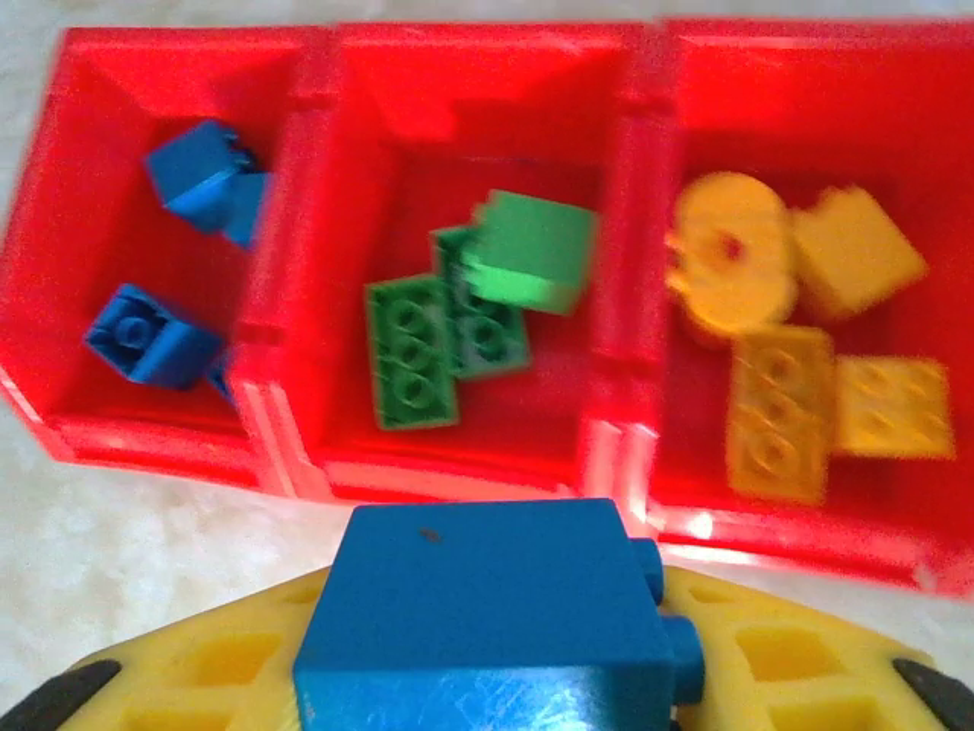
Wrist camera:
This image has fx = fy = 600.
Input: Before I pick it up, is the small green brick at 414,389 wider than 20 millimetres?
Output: yes
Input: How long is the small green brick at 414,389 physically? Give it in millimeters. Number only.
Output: 64
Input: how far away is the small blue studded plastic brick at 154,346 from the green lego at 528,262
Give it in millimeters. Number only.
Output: 163
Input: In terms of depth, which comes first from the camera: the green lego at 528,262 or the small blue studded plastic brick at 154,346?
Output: green lego
